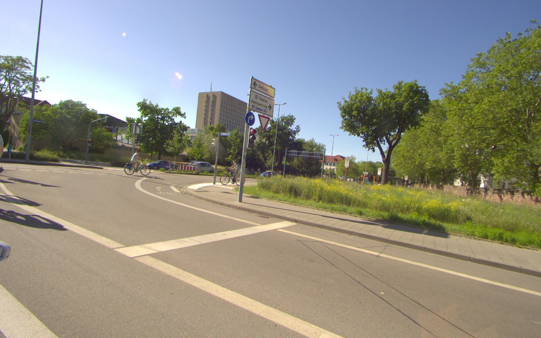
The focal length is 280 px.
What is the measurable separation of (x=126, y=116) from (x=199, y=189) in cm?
4260

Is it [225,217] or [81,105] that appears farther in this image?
[81,105]

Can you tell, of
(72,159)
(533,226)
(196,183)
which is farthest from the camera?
(72,159)

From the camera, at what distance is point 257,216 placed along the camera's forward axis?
32.7 ft

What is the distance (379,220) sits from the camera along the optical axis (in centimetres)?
1103

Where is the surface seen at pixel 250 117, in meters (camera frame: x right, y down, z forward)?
(-0.90, -2.46, 12.07)

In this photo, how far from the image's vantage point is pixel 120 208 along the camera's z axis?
8.25 metres

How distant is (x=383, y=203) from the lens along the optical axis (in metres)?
12.7

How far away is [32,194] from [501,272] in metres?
12.9

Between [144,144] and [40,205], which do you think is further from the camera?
[144,144]

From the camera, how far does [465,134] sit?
110ft

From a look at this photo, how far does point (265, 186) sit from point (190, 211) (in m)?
7.71

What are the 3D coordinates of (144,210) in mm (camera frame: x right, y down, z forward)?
(-3838, 983, 8407)

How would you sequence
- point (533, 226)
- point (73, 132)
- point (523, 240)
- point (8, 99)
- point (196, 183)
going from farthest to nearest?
point (8, 99) → point (73, 132) → point (196, 183) → point (533, 226) → point (523, 240)

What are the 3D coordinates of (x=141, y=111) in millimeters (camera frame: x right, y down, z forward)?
(-24330, -11663, 52091)

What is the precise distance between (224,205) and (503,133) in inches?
1757

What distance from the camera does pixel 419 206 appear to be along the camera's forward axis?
472 inches

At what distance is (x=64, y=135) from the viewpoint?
4202cm

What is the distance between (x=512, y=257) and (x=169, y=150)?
44.9 metres

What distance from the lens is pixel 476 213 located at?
13.1 meters

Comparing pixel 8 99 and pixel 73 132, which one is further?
pixel 8 99

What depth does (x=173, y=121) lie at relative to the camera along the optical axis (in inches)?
2231

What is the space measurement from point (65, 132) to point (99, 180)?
29.9 meters
